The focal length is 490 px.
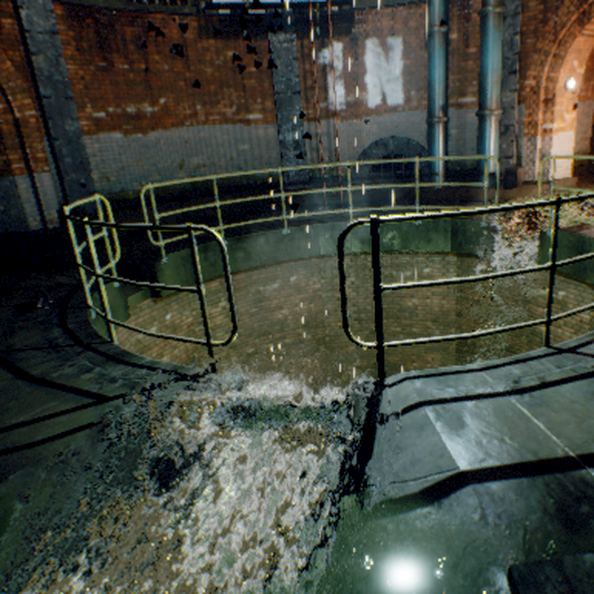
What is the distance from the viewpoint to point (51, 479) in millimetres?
3094

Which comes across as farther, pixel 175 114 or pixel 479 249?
pixel 175 114

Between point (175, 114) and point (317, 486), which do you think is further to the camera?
point (175, 114)

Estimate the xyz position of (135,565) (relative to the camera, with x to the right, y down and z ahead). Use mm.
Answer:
(-819, 1382, 2561)

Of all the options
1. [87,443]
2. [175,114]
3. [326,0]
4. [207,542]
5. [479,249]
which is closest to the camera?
[207,542]

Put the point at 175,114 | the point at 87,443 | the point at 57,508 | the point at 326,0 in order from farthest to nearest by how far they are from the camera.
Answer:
1. the point at 175,114
2. the point at 326,0
3. the point at 87,443
4. the point at 57,508

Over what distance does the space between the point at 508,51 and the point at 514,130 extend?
175 cm

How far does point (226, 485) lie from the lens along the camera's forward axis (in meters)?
3.23

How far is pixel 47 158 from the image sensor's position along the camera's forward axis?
35.0 feet

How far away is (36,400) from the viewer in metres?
4.05

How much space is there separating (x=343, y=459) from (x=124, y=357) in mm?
2332

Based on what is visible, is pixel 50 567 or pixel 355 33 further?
pixel 355 33

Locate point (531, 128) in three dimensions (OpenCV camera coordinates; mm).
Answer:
(5640, -4004, 11519)

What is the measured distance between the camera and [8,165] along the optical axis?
10.3 meters

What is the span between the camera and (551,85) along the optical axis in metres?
11.1

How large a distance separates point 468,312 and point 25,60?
1030 cm

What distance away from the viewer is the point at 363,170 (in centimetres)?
1362

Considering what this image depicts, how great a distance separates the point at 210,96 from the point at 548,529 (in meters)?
12.7

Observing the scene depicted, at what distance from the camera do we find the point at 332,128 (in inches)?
532

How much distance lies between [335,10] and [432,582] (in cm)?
1346

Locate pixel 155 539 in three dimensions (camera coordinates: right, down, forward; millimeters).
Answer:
(-762, 1326, 2719)

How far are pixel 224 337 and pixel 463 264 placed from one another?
539 cm

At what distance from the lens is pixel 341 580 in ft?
7.52
